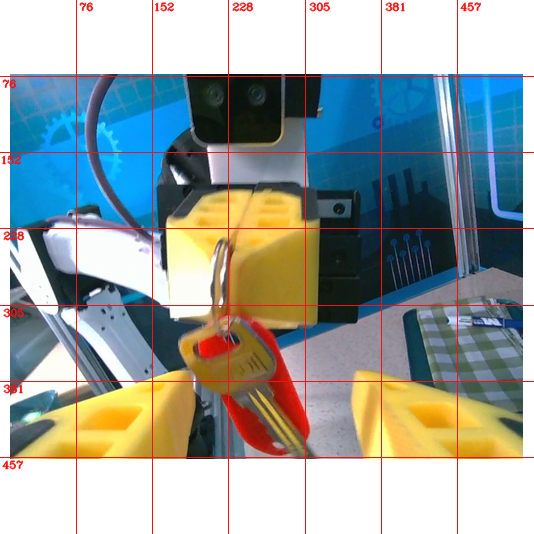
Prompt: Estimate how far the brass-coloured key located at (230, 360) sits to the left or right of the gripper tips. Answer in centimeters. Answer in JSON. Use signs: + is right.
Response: {"right_cm": -1.0}

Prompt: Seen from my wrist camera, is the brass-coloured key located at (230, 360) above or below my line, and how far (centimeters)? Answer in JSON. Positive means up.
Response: {"up_cm": 2.1}

